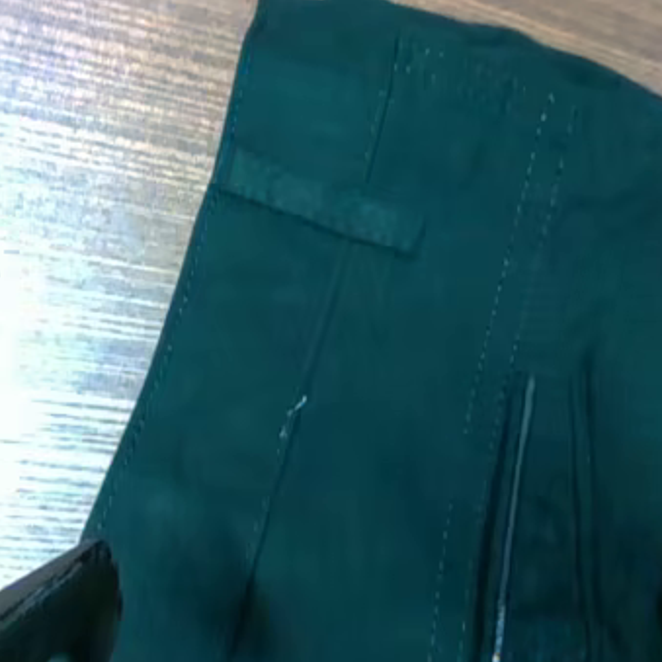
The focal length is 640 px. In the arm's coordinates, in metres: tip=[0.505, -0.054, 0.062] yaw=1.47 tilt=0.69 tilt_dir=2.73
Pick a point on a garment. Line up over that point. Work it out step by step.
Garment: pixel (565, 297)
Going straight down, the gripper lands at: (321, 530)
Offset right in the image ≈ 0.073 m
Offset up in the image ≈ 0.068 m
Image right, in the arm's axes = (cos(yaw), sin(yaw)) = (cos(1.47), sin(1.47)) = (0.101, 0.995)
Image up, in the arm's axes = (-sin(yaw), cos(yaw)) = (-0.995, 0.101)
Move = offset right × image right + offset up × image up = 0.073 × (0.101, 0.995) + 0.068 × (-0.995, 0.101) = (-0.060, 0.080) m
New position = tip + move = (0.505, -0.054) + (-0.060, 0.080) = (0.445, 0.026) m
Length of the move = √((-0.060)² + 0.080²) = 0.100 m
Lined up before moving (within 0.02 m)? 0.100 ≥ 0.02, so no
